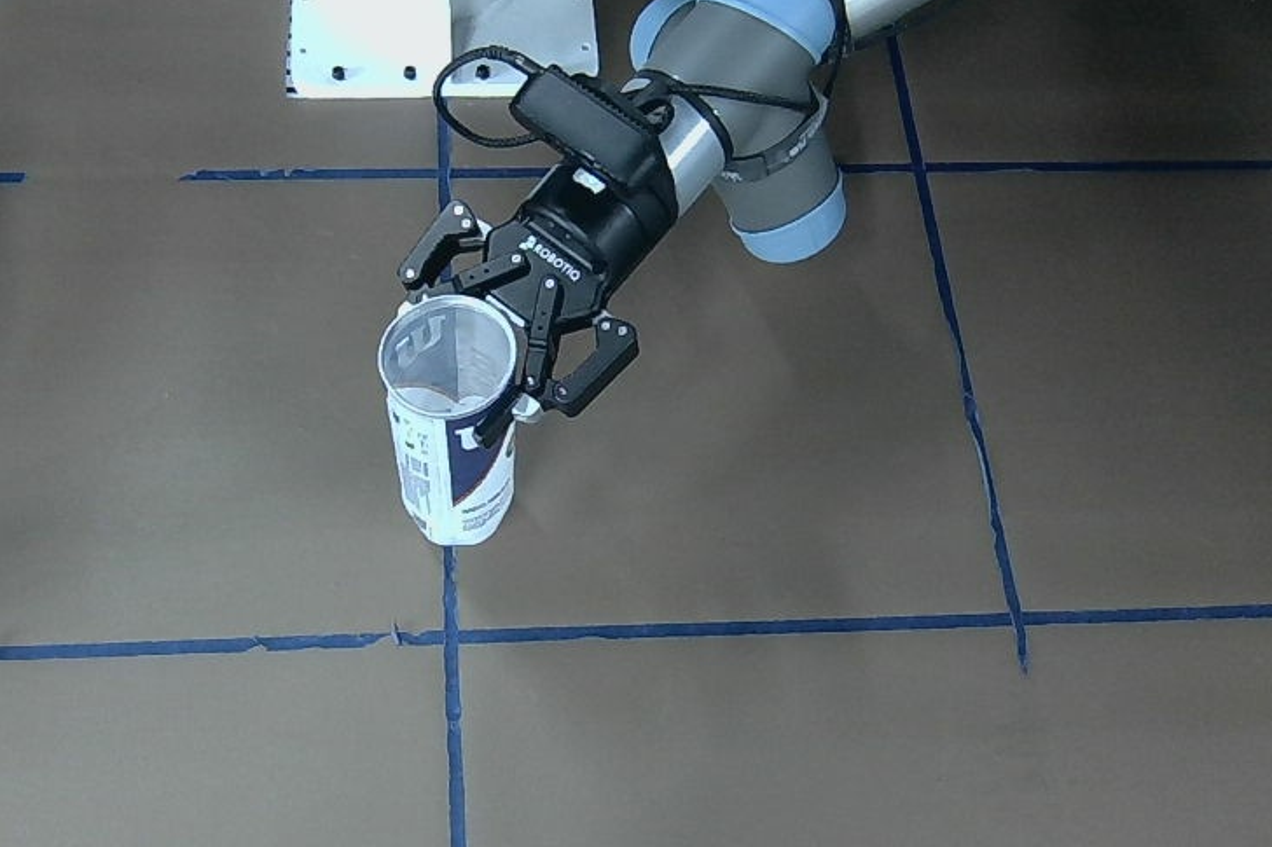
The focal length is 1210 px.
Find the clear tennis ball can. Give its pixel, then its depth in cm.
(446, 358), 74.1 cm
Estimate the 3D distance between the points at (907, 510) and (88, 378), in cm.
61.8
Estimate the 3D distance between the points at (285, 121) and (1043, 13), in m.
0.691
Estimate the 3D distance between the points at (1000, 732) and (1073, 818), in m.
0.071
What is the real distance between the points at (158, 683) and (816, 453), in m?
0.502
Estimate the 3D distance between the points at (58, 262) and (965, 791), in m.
0.774
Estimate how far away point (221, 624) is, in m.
0.833
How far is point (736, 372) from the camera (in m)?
0.929
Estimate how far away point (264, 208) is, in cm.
97.3
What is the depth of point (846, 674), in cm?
83.8
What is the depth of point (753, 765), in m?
0.808
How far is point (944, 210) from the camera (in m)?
1.009
